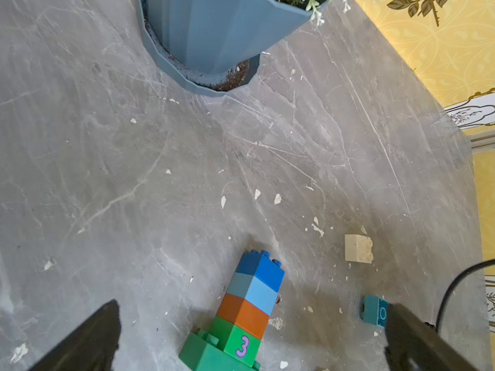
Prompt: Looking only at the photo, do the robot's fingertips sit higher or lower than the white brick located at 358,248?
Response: lower

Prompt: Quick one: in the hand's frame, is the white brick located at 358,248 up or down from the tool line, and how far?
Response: down 15.7 centimetres

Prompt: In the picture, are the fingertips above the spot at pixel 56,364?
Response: yes

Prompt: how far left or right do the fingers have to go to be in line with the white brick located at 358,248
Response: right 14.2 centimetres

